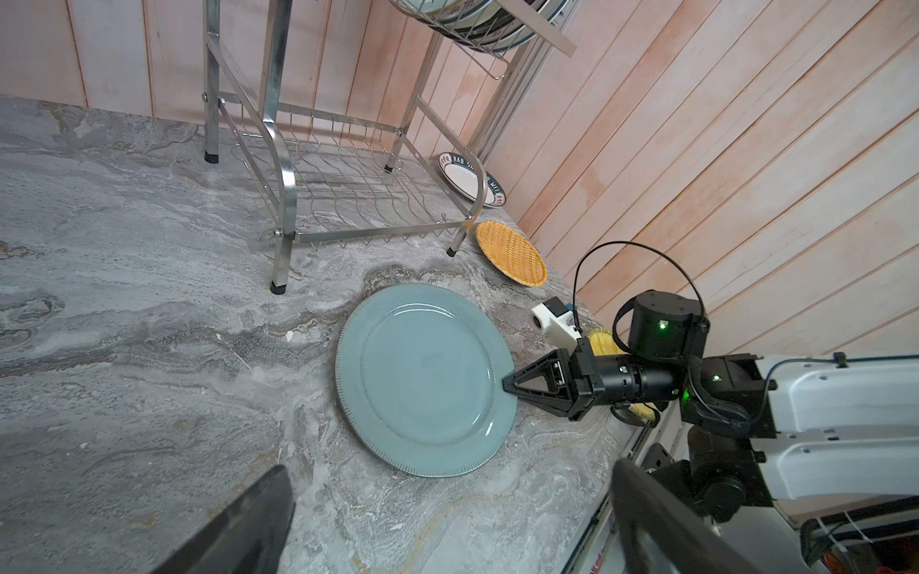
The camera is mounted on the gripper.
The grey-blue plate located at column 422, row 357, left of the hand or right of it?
left
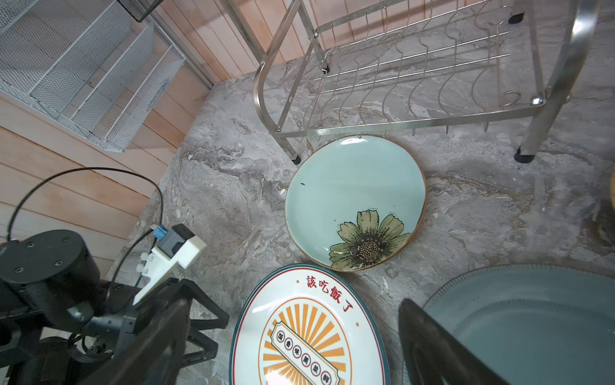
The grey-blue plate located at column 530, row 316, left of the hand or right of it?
right
